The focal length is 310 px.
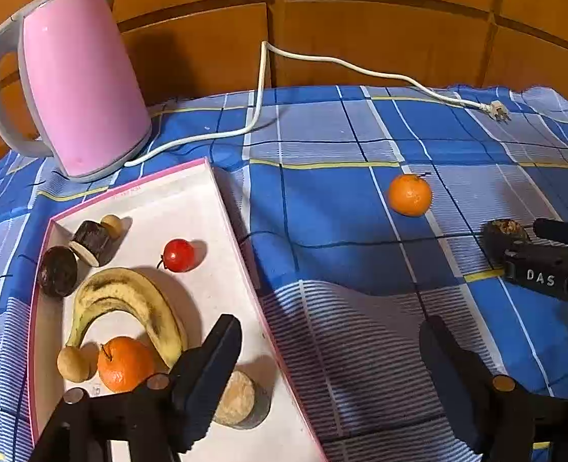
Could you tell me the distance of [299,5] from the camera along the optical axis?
38.5 cm

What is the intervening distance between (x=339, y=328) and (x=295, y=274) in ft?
0.158

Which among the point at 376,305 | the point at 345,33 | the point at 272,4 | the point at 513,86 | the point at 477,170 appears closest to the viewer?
the point at 376,305

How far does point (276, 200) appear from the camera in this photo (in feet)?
0.942

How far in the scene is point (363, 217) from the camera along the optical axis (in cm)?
27.4

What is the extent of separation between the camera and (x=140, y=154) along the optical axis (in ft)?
1.211

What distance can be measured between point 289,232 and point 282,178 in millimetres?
70

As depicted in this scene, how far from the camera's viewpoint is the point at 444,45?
0.420 meters

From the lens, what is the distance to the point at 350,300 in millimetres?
195

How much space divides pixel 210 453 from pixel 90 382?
4.15 inches

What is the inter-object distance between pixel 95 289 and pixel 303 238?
17.5 centimetres

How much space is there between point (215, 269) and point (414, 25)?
1.565 ft

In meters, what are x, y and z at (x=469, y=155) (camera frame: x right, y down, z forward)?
(0.228, -0.097, 0.333)

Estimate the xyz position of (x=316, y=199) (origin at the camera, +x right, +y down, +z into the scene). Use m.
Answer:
(0.030, -0.029, 0.290)

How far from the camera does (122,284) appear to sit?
20.3cm

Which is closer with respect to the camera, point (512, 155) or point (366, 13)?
point (512, 155)

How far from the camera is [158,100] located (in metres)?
0.478

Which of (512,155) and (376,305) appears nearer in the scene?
(376,305)

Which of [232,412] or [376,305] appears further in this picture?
[376,305]

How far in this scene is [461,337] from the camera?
0.612 ft

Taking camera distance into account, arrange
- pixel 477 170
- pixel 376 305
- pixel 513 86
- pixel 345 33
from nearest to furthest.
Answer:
pixel 376 305 < pixel 477 170 < pixel 345 33 < pixel 513 86

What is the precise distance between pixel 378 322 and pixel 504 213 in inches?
8.04

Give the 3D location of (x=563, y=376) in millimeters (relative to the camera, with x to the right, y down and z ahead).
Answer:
(204, 111, 144)
